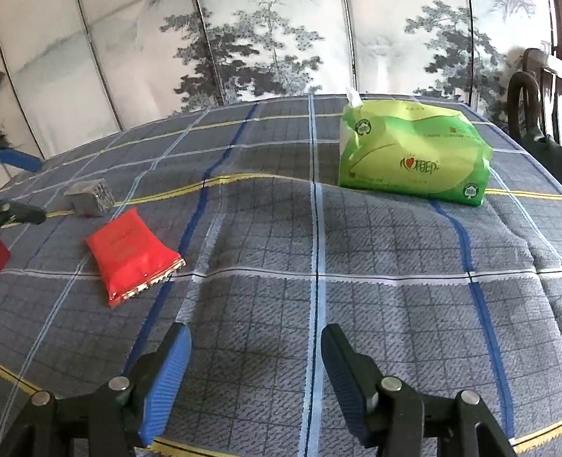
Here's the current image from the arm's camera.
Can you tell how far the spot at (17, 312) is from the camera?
Approx. 166 mm.
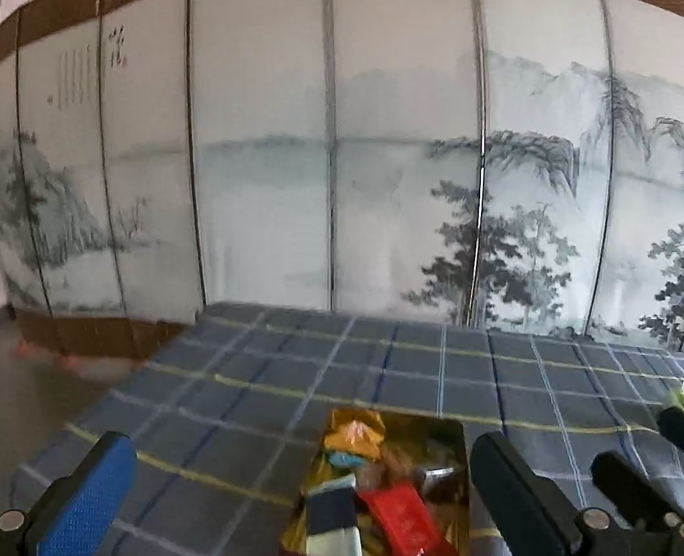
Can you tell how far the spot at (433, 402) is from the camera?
Approx. 591 mm.
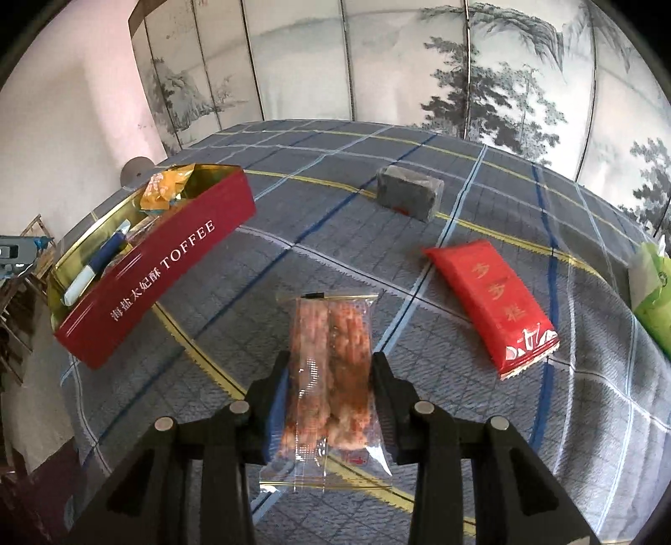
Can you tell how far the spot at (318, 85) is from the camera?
Approx. 871 mm.
